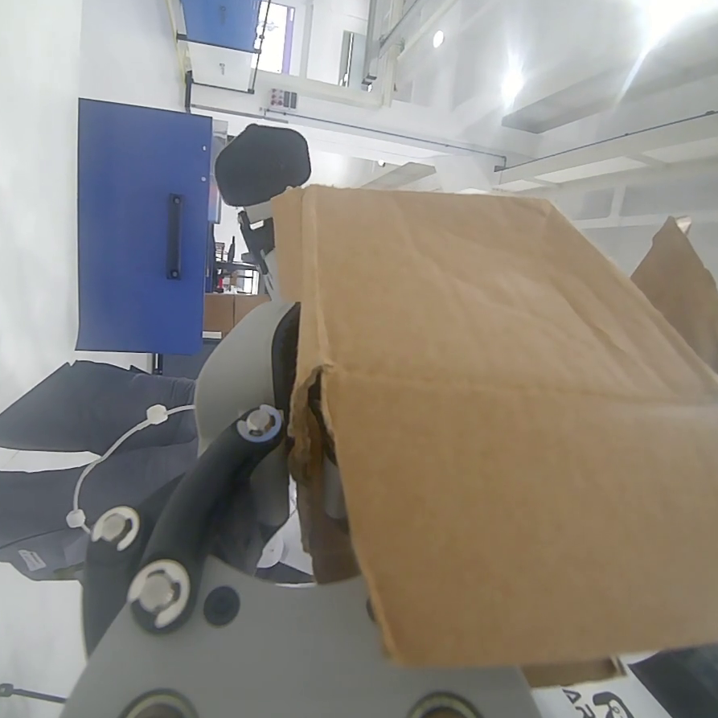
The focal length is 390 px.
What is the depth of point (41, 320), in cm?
44.6
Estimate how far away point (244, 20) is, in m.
4.27
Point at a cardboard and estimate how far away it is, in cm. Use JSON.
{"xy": [549, 498], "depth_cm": 6.5}
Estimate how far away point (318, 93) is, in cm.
574.5
